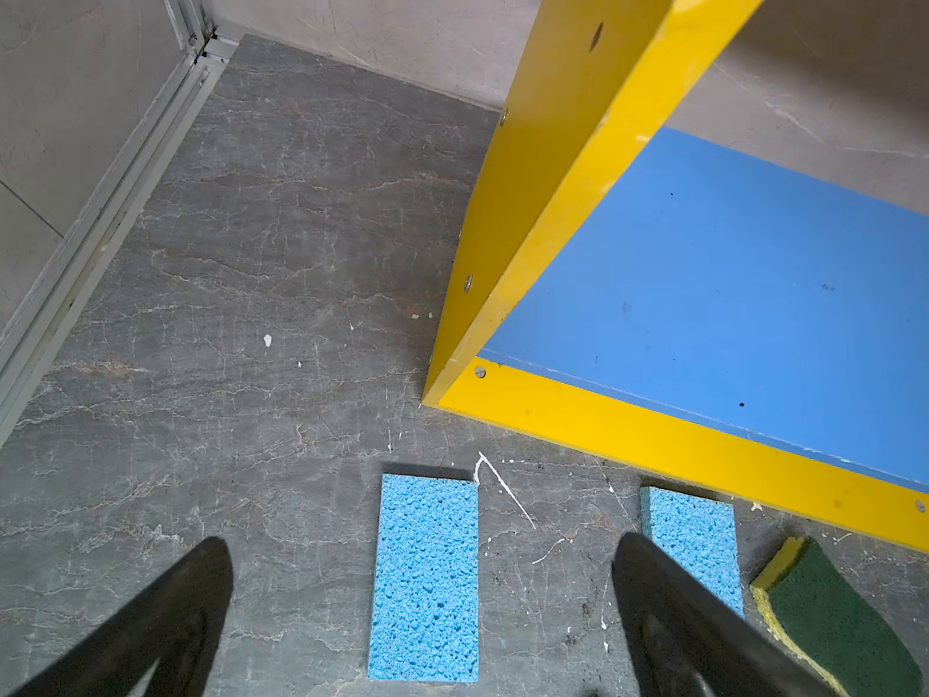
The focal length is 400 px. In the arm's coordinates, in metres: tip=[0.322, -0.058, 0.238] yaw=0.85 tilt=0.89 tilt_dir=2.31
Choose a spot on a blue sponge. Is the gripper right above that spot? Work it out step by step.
Blue sponge: at (423, 624)
Going straight down, the gripper lands at: (380, 538)
Error right in the picture ≈ 0.031 m
Error up in the picture ≈ -0.051 m
Picture right, in the arm's axes = (cos(yaw), sin(yaw)) = (cos(0.85), sin(0.85)) = (0.660, 0.751)
Picture up, in the arm's axes = (-sin(yaw), cos(yaw)) = (-0.751, 0.660)
Move = error right × picture right + error up × picture up = 0.031 × (0.660, 0.751) + (-0.051) × (-0.751, 0.660) = (0.059, -0.010) m
Goal = tip + move = (0.322, -0.058) + (0.059, -0.010) = (0.381, -0.068) m
Distance to move = √(0.059² + (-0.010)²) = 0.060 m
Lined up (within 0.02 m)? 0.060 ≥ 0.02, so no
